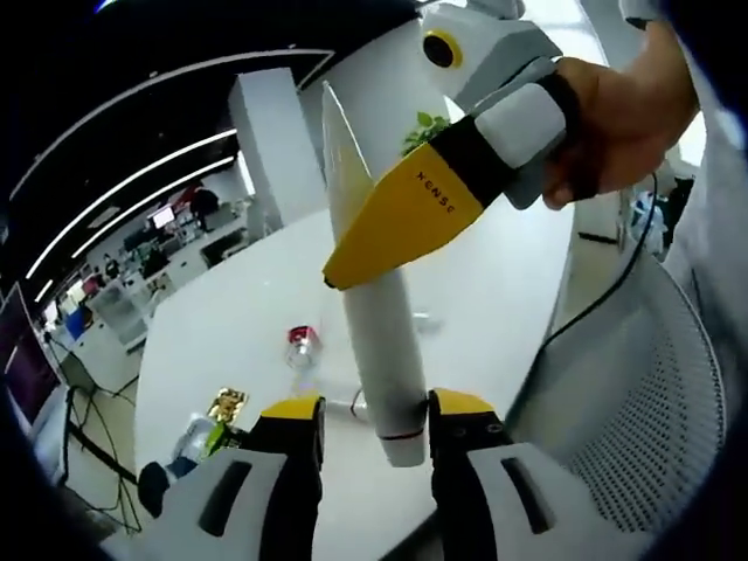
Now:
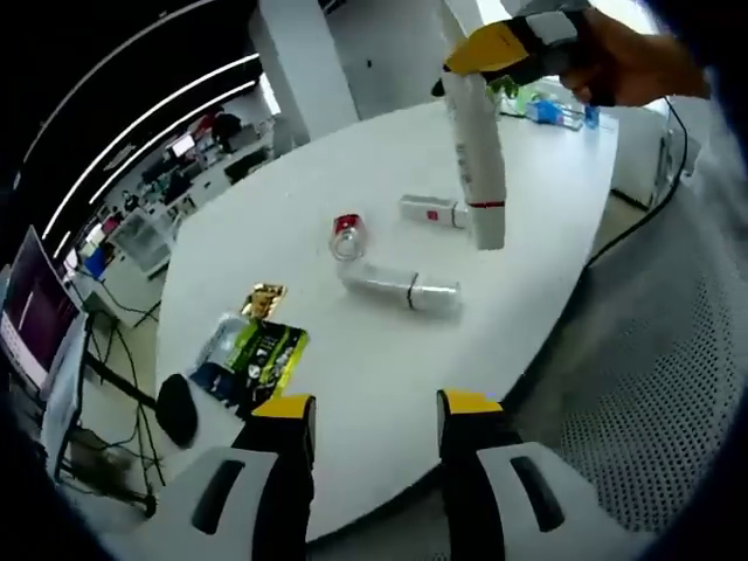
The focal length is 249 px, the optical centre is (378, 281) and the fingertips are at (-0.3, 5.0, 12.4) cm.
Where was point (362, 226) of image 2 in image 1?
[315, 336]
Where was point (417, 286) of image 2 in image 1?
[359, 403]
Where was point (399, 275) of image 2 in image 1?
[344, 388]
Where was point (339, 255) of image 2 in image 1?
[294, 365]
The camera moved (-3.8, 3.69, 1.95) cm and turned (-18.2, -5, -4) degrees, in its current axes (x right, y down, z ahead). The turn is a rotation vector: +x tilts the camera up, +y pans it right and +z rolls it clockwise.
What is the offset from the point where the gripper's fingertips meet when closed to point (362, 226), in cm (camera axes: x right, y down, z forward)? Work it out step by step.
In image 1: (315, 336)
Lens distortion: too large to triangulate
Estimated depth ≈ 32.1 cm
Right of the camera = (x − centre x) × depth ÷ focal length = (362 − 378) × 32.1 ÷ 249 = -2.1 cm
Down from the camera = (y − centre y) × depth ÷ focal length = (226 − 281) × 32.1 ÷ 249 = -7.1 cm
From the fingertips = (right, down, depth) − fingertips = (-2.1, -7.1, 32.1) − (-0.3, 5.0, 12.4) = (-1.8, -12.1, 19.7) cm
Between the fingers? no
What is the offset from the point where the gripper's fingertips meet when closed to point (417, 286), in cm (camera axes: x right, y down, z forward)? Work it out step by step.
In image 1: (359, 403)
Lens distortion: too large to triangulate
Estimated depth ≈ 21.8 cm
Right of the camera = (x − centre x) × depth ÷ focal length = (417 − 378) × 21.8 ÷ 249 = 3.4 cm
Down from the camera = (y − centre y) × depth ÷ focal length = (286 − 281) × 21.8 ÷ 249 = 0.4 cm
From the fingertips = (right, down, depth) − fingertips = (3.4, 0.4, 21.8) − (-0.3, 5.0, 12.4) = (3.7, -4.6, 9.4) cm
Between the fingers? no
